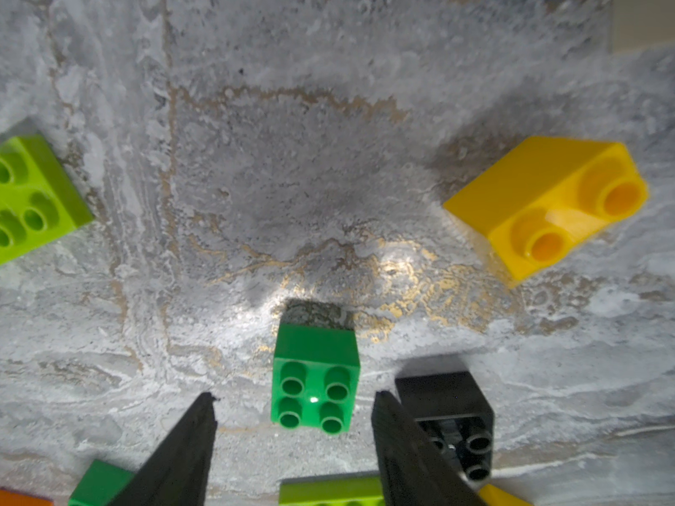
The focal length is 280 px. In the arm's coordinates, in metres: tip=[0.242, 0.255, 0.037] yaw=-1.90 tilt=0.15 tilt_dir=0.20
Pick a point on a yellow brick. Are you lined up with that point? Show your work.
Yellow brick: pixel (549, 205)
Going straight down, the gripper lands at: (300, 391)
Gap right in the picture ≈ 0.060 m
Gap up in the picture ≈ 0.067 m
Picture right, in the arm's axes = (cos(yaw), sin(yaw)) = (cos(-1.90), sin(-1.90)) = (-0.323, -0.946)
Picture up, in the arm's axes = (-sin(yaw), cos(yaw)) = (0.946, -0.323)
Move = gap right × picture right + gap up × picture up = 0.060 × (-0.323, -0.946) + 0.067 × (0.946, -0.323) = (0.044, -0.078) m
Target = tip + move = (0.242, 0.255) + (0.044, -0.078) = (0.286, 0.177) m
Distance to move = √(0.044² + (-0.078)²) = 0.090 m
Lined up (within 0.02 m)? 0.090 ≥ 0.02, so no
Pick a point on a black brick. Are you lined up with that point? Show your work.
Black brick: pixel (446, 411)
Going straight down, the gripper lands at: (300, 391)
Gap right in the picture ≈ 0.056 m
Gap up in the picture ≈ -0.012 m
Picture right, in the arm's axes = (cos(yaw), sin(yaw)) = (cos(-1.90), sin(-1.90)) = (-0.323, -0.946)
Picture up, in the arm's axes = (-sin(yaw), cos(yaw)) = (0.946, -0.323)
Move = gap right × picture right + gap up × picture up = 0.056 × (-0.323, -0.946) + (-0.012) × (0.946, -0.323) = (-0.029, -0.049) m
Target = tip + move = (0.242, 0.255) + (-0.029, -0.049) = (0.213, 0.206) m
Distance to move = √((-0.029)² + (-0.049)²) = 0.057 m
Lined up (within 0.02 m)? 0.057 ≥ 0.02, so no
